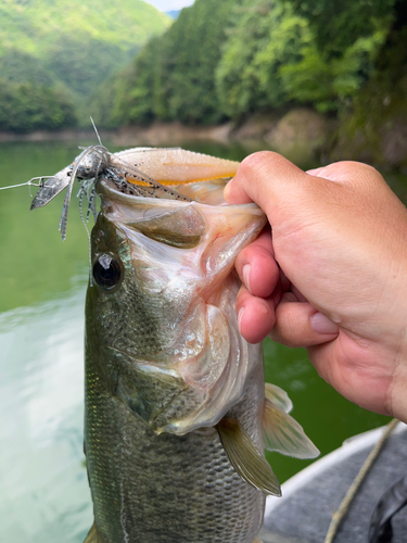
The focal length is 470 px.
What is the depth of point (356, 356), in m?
0.279
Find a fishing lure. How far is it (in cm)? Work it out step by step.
Position in the image: (91, 174)
Edge pixels: (30, 182), (189, 198)
Size in pixels = √((189 - 30)² + (198 - 182)²) = 160 px
Physical size ≈ 9.0 cm
Distance from the camera = focal length × physical size / size in pixels = 470 × 9.0 / 160 = 26.4 cm
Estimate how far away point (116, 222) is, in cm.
27.4
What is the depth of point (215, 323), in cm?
28.0
